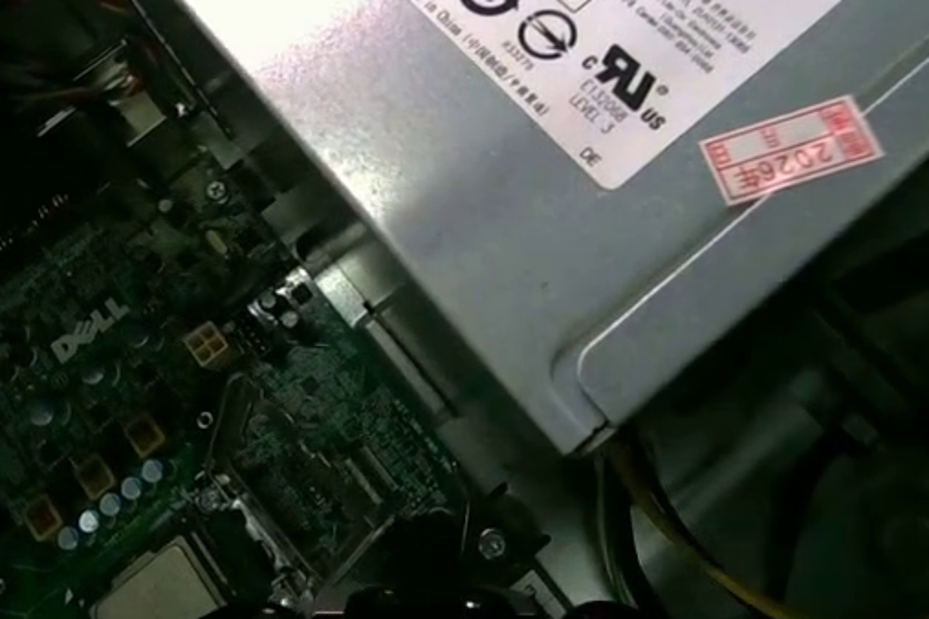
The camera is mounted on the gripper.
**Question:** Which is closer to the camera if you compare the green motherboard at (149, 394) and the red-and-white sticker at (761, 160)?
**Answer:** the red-and-white sticker

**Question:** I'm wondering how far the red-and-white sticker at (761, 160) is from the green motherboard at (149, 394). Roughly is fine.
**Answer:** 19cm

